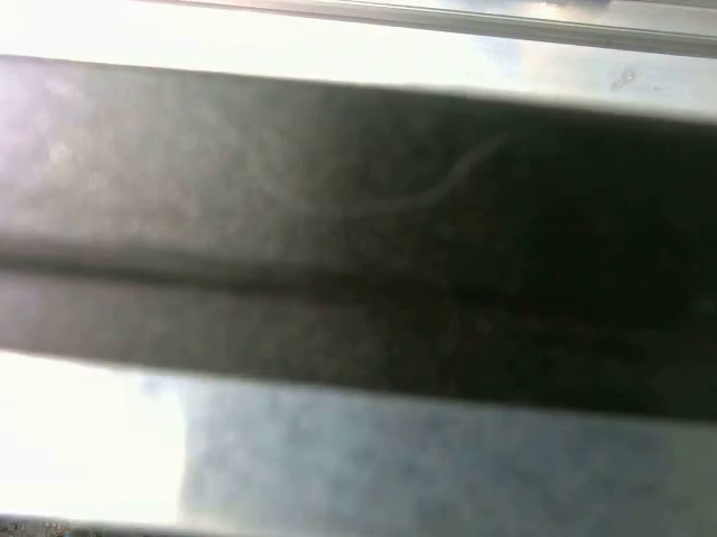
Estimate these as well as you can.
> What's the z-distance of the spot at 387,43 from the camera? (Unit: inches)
7.8
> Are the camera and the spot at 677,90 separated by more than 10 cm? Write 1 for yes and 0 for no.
1
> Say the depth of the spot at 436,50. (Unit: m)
0.197
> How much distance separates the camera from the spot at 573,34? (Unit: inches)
7.8
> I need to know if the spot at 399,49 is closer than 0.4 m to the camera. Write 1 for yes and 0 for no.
1
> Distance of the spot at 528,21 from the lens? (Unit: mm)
198
